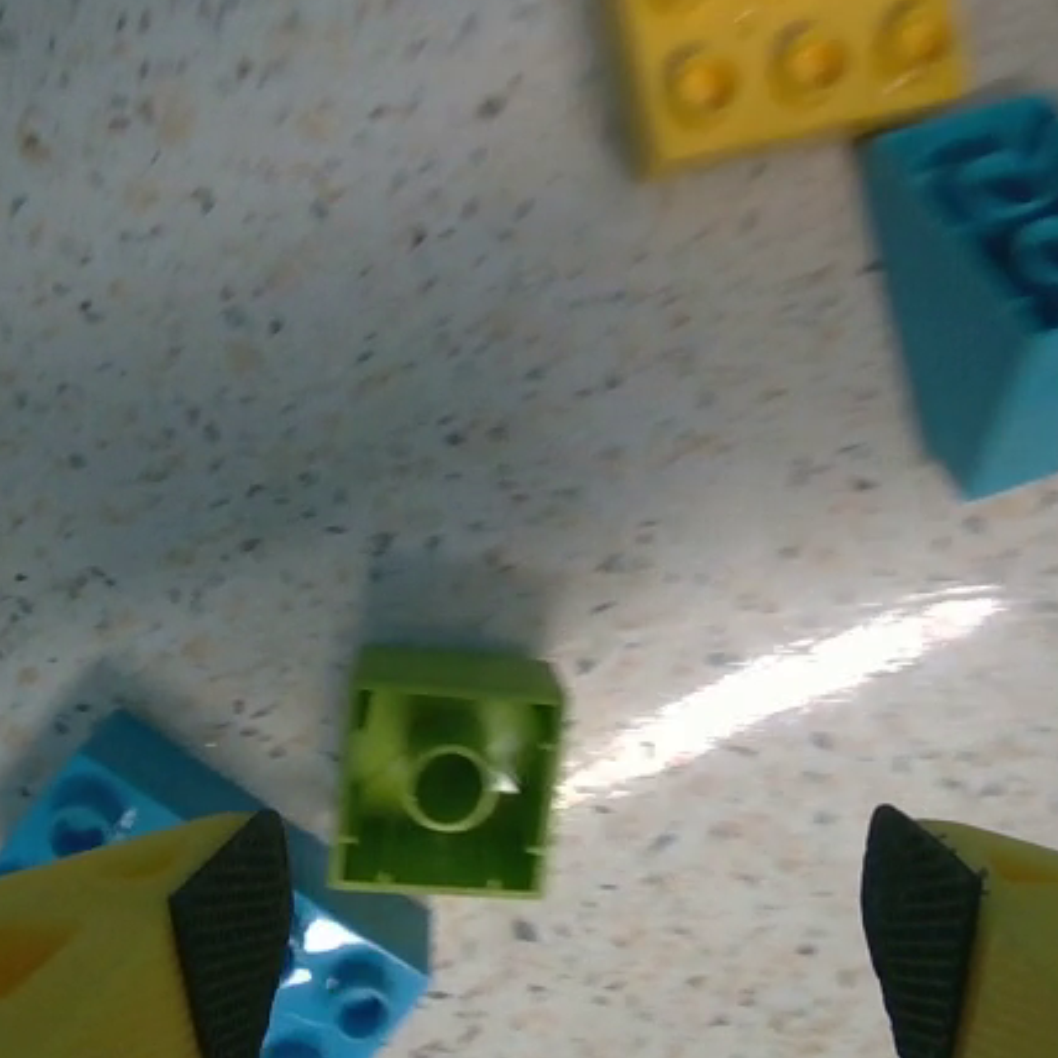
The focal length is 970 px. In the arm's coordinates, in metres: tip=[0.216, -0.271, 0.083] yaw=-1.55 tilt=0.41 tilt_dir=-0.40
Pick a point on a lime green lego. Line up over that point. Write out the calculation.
Lime green lego: pixel (446, 774)
Spot straight below the gripper: (522, 716)
Offset right in the picture ≈ -0.010 m
Offset up in the picture ≈ -0.011 m
Picture right, in the arm's axes = (cos(yaw), sin(yaw)) = (cos(-1.55), sin(-1.55)) = (0.021, -1.000)
Picture up, in the arm's axes = (-sin(yaw), cos(yaw)) = (1.000, 0.021)
Move = offset right × picture right + offset up × picture up = -0.010 × (0.021, -1.000) + (-0.011) × (1.000, 0.021) = (-0.011, 0.010) m
Target = tip + move = (0.216, -0.271) + (-0.011, 0.010) = (0.205, -0.261) m
Distance to move = √((-0.011)² + 0.010²) = 0.015 m
Lined up to begin with (within 0.02 m)? 0.015 < 0.02, so yes
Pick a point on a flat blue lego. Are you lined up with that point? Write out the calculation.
Flat blue lego: pixel (315, 992)
Spot straight below the gripper: (522, 716)
Offset right in the picture ≈ -0.031 m
Offset up in the picture ≈ -0.042 m
Picture right, in the arm's axes = (cos(yaw), sin(yaw)) = (cos(-1.55), sin(-1.55)) = (0.021, -1.000)
Picture up, in the arm's axes = (-sin(yaw), cos(yaw)) = (1.000, 0.021)
Move = offset right × picture right + offset up × picture up = -0.031 × (0.021, -1.000) + (-0.042) × (1.000, 0.021) = (-0.043, 0.030) m
Target = tip + move = (0.216, -0.271) + (-0.043, 0.030) = (0.173, -0.241) m
Distance to move = √((-0.043)² + 0.030²) = 0.052 m
Lined up (within 0.02 m)? 0.052 ≥ 0.02, so no
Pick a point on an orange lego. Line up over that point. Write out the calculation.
Orange lego: pixel (782, 33)
Spot straight below the gripper: (522, 716)
Offset right in the picture ≈ 0.037 m
Offset up in the picture ≈ 0.097 m
Picture right, in the arm's axes = (cos(yaw), sin(yaw)) = (cos(-1.55), sin(-1.55)) = (0.021, -1.000)
Picture up, in the arm's axes = (-sin(yaw), cos(yaw)) = (1.000, 0.021)
Move = offset right × picture right + offset up × picture up = 0.037 × (0.021, -1.000) + 0.097 × (1.000, 0.021) = (0.098, -0.035) m
Target = tip + move = (0.216, -0.271) + (0.098, -0.035) = (0.314, -0.306) m
Distance to move = √(0.098² + (-0.035)²) = 0.104 m
Lined up to begin with (within 0.02 m)? 0.104 ≥ 0.02, so no
